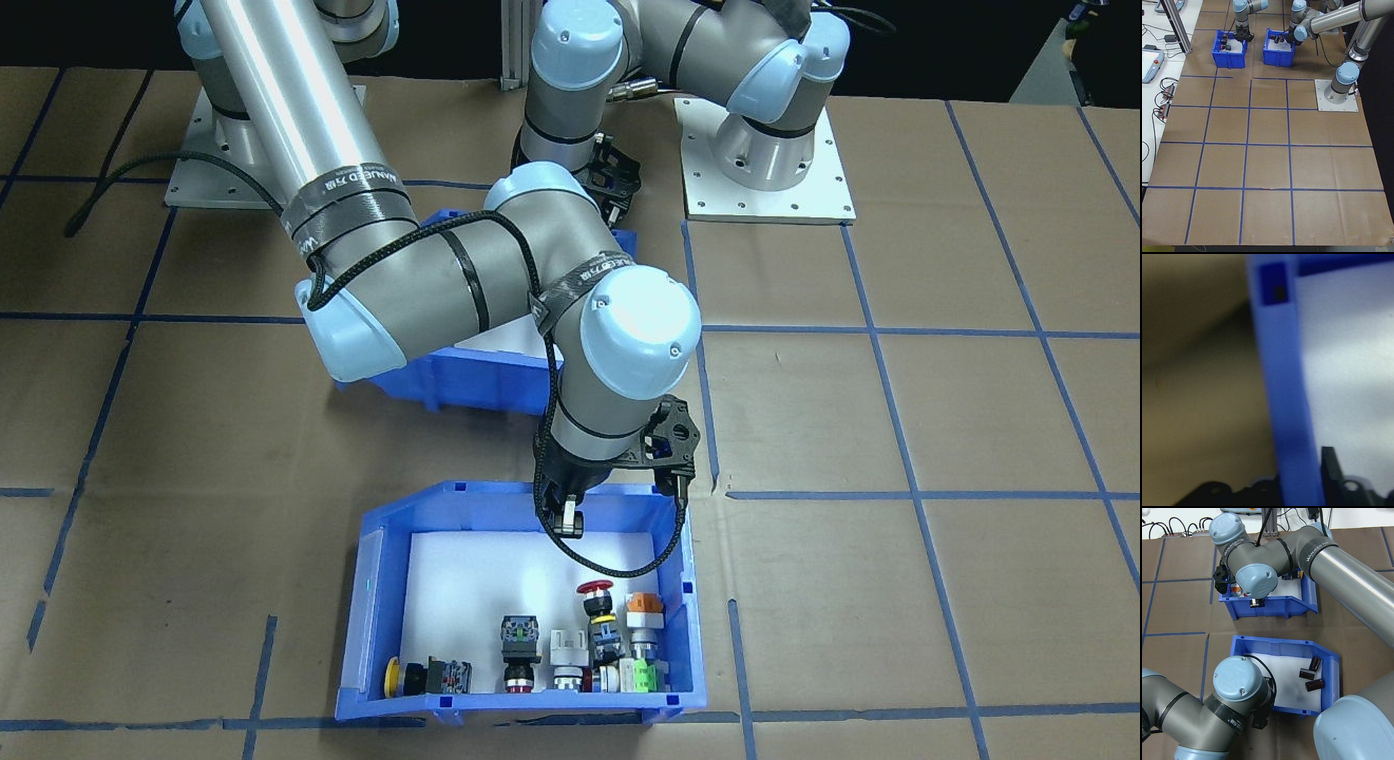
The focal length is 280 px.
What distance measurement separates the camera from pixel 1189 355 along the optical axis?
218mm

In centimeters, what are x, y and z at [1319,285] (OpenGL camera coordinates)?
(3.4, 6.3, -18.5)

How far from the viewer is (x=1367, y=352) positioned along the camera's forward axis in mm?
192

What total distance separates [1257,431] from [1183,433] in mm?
61

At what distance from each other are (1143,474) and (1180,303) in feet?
0.488

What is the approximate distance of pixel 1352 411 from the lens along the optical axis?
0.677 ft

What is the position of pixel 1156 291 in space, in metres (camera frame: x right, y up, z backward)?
(-0.081, 0.065, -0.207)

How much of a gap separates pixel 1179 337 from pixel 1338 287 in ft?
0.400

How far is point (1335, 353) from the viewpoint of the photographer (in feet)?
0.637

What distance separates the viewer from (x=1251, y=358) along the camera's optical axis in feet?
0.704

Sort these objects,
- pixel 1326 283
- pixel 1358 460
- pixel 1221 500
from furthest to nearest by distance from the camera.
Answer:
pixel 1358 460, pixel 1326 283, pixel 1221 500

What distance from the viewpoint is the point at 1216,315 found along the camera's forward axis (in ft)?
0.685

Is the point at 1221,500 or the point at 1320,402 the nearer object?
the point at 1221,500

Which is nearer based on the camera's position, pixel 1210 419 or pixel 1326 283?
pixel 1326 283

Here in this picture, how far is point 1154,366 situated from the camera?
22.2 centimetres

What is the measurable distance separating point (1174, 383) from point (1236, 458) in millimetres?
79

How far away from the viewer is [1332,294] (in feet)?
0.606

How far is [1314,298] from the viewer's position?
18.7cm

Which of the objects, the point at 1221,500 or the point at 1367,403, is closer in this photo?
the point at 1221,500

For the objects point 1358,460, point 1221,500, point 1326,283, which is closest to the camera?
point 1221,500

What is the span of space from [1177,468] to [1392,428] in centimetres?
18.0

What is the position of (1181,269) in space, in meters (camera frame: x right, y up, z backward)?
(-0.062, 0.079, -0.202)

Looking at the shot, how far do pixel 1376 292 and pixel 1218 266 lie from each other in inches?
4.38
